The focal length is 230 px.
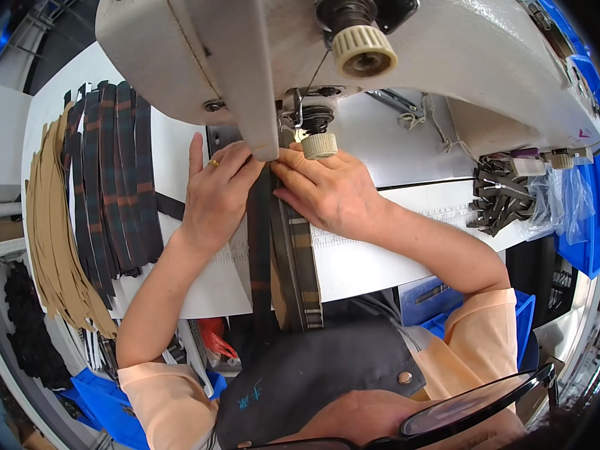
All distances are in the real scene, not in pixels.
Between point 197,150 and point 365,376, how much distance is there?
282 mm

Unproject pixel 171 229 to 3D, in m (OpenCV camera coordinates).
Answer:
(-0.151, 0.004, 0.243)

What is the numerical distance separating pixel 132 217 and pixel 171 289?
4.17 inches

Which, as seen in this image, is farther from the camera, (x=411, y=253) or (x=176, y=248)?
(x=411, y=253)

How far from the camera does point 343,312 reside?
1.306ft

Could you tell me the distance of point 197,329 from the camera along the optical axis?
18.66 inches

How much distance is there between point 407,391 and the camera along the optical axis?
0.528ft

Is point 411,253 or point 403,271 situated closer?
point 411,253

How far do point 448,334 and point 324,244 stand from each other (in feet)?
0.720

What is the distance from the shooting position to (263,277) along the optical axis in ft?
0.788

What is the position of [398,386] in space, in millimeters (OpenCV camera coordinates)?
(100, 157, 171)

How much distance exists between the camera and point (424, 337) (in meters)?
0.269

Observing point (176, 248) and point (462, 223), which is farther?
point (462, 223)

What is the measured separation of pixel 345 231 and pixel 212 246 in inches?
5.19

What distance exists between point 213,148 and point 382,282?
0.255 m

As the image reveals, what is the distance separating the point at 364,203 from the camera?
0.690ft

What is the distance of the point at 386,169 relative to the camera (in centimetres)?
25.4

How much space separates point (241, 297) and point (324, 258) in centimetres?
10.7

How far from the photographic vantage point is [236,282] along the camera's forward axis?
9.99 inches

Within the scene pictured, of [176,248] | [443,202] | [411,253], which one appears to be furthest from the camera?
[443,202]

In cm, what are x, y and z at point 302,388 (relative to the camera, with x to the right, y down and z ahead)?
(0.5, 16.8, 19.5)

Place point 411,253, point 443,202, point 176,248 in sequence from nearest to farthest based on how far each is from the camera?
point 176,248
point 411,253
point 443,202

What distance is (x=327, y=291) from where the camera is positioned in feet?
0.864
